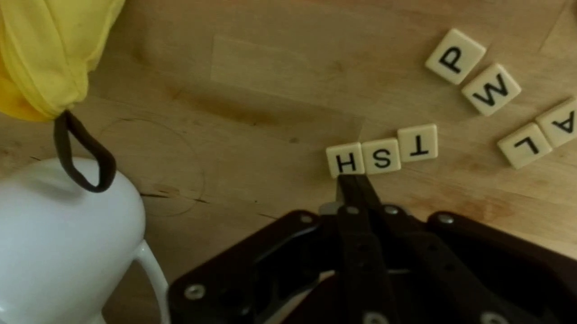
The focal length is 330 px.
[request] How far is the white mug at (67, 239) from where the picture was taken?
(A) 5.8 inches
(B) 10.7 inches
[reply] (A) 5.8 inches
[request] Going by depth from the camera, is the point at (451, 177) the nearer one relative to the point at (78, 261)?
(A) Yes
(B) No
[reply] (B) No
[request] Give the 3D distance separating the white mug at (67, 239) and the point at (38, 150).
(A) 3.6 inches
(B) 10.6 inches
(C) 18.2 inches
(D) 6.2 inches
[reply] (A) 3.6 inches
[request] Could you tell me how far apart the point at (451, 177) and the point at (556, 68) really are?
(A) 1.3 inches
(B) 2.7 inches
(C) 5.6 inches
[reply] (B) 2.7 inches
[request] I'd like the distance from the camera to the point at (59, 278).
(A) 3.4 inches
(B) 5.4 inches
[reply] (B) 5.4 inches
